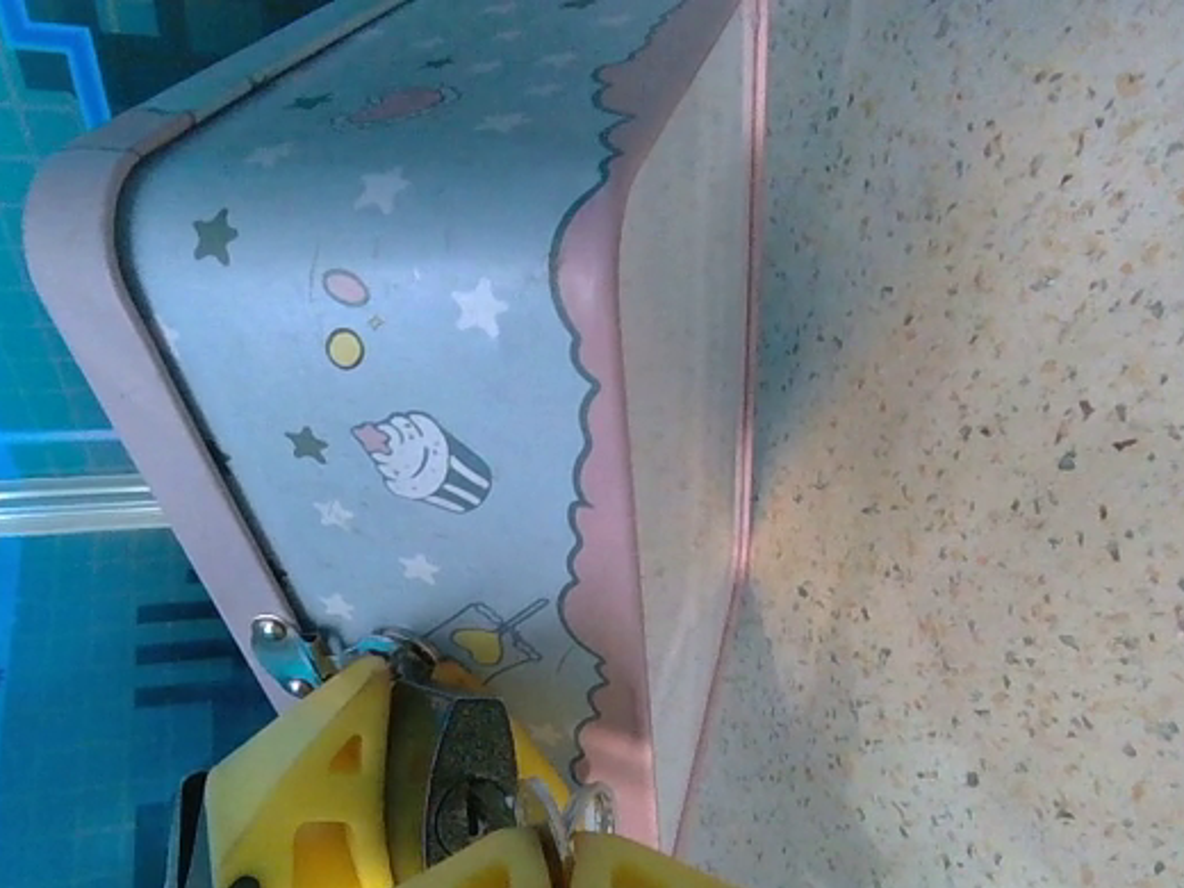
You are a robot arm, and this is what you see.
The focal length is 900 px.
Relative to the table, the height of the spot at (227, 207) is 13.9 centimetres.
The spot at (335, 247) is 12.7 centimetres above the table.
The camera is 13.1 centimetres above the table.
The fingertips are 10.9 centimetres off the table.
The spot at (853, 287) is 0.0 centimetres above the table.
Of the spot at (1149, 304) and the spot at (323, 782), the spot at (323, 782) is higher.
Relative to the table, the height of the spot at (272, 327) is 13.5 centimetres.
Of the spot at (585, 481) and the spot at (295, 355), the spot at (585, 481) is lower.
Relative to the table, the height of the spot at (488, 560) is 10.7 centimetres.
